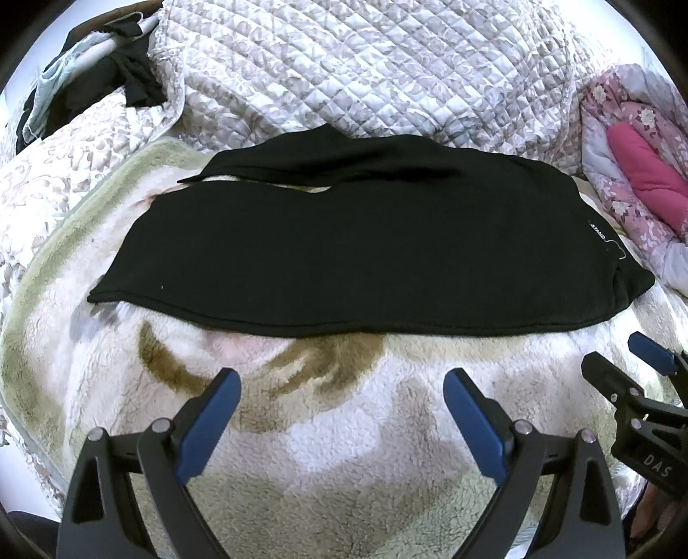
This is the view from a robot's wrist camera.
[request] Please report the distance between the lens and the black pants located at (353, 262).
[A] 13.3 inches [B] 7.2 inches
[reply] [B] 7.2 inches
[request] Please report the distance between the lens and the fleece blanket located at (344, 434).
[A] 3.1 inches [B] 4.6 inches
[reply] [B] 4.6 inches
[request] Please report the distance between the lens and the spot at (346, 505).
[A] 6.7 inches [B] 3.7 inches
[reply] [B] 3.7 inches
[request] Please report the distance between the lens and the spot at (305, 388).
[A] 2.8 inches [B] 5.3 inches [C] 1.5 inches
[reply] [B] 5.3 inches
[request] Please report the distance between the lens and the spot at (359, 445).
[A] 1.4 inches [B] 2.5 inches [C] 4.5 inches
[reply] [C] 4.5 inches
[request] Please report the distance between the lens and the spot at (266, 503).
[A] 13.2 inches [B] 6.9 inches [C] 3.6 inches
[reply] [C] 3.6 inches
